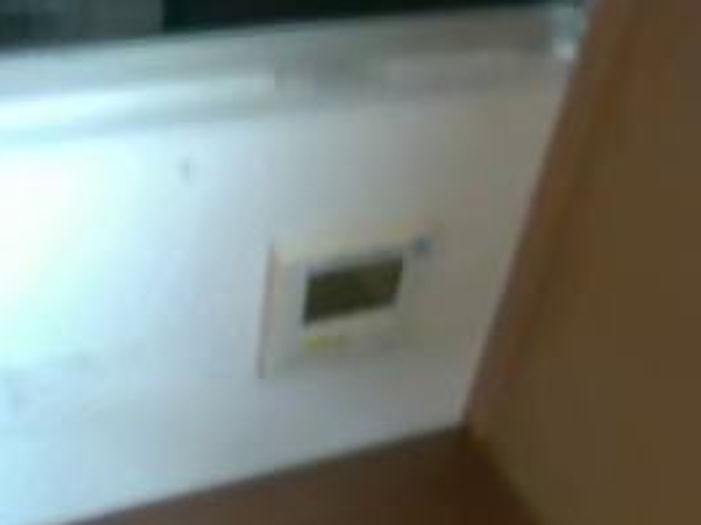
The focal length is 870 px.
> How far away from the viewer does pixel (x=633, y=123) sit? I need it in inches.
It's 24.7 in away.
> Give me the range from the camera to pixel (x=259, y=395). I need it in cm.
Roughly 70.3 cm from the viewpoint.
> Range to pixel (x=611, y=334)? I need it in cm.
Its depth is about 67.2 cm.
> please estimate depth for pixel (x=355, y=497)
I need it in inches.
It's roughly 30.3 in from the lens.
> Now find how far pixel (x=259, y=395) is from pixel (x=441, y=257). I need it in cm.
Roughly 18.4 cm.
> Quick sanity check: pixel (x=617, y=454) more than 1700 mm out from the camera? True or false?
False
